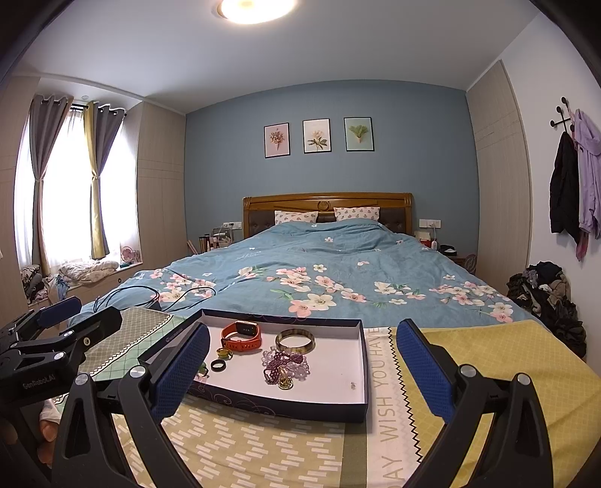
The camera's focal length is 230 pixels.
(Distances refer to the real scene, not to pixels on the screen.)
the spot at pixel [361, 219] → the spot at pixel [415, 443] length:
2.02 metres
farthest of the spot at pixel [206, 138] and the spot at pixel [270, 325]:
the spot at pixel [206, 138]
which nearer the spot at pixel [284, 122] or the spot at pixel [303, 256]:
the spot at pixel [303, 256]
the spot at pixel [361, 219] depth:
2.04 metres
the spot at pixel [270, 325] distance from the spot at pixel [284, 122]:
2.52 metres
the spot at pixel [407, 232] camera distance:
2.14 metres
